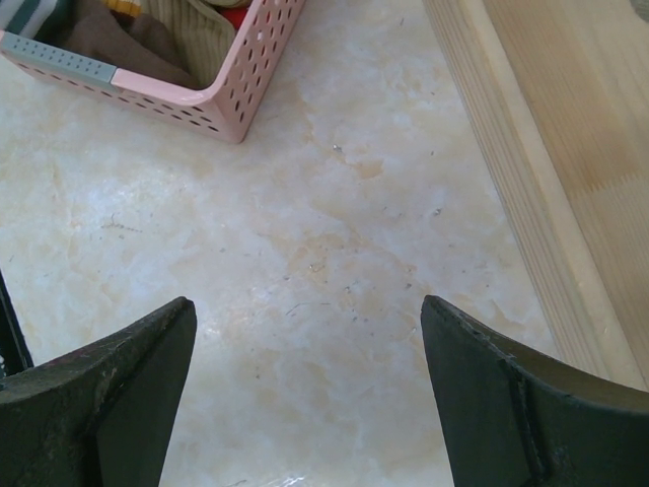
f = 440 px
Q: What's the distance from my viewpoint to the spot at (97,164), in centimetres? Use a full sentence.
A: The range from the camera to the spot at (97,164) is 33.4 centimetres.
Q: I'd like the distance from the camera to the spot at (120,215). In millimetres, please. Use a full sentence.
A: The distance from the camera to the spot at (120,215) is 324 millimetres.
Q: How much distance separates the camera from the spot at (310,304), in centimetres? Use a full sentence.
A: Along the camera's viewing axis, the spot at (310,304) is 30.1 centimetres out.
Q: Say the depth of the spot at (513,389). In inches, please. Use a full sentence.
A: The distance between the lens and the spot at (513,389) is 3.3 inches.
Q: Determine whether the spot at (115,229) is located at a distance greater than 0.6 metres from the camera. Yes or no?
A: No.
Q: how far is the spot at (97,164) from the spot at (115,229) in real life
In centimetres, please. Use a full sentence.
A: In the real scene, the spot at (115,229) and the spot at (97,164) are separated by 5.5 centimetres, point to point.
